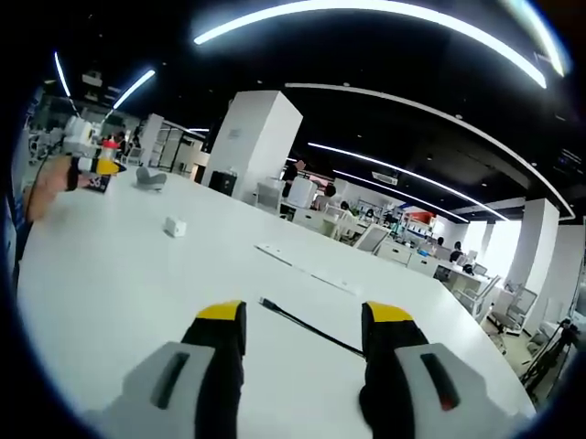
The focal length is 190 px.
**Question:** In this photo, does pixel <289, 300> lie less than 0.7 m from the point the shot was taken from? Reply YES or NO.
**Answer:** YES

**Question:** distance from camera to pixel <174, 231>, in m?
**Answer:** 0.37 m

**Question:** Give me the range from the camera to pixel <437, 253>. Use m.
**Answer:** 2.64 m

